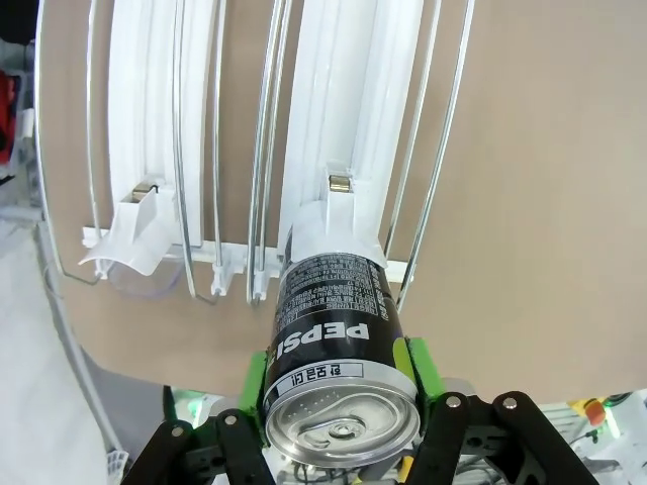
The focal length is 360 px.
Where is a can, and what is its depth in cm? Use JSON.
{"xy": [340, 408], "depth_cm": 10.8}
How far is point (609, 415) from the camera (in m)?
0.585
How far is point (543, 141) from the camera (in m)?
0.214
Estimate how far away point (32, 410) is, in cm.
117.9
